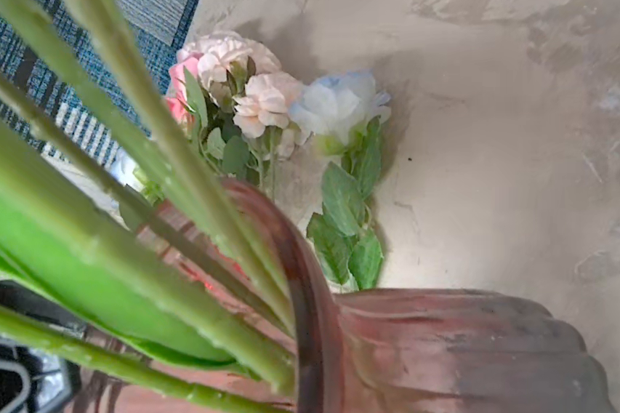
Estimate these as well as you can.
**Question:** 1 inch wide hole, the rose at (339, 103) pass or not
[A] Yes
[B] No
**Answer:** B

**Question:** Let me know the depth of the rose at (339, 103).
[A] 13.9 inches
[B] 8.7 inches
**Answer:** A

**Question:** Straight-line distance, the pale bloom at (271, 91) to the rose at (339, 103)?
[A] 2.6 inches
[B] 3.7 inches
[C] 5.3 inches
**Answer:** B

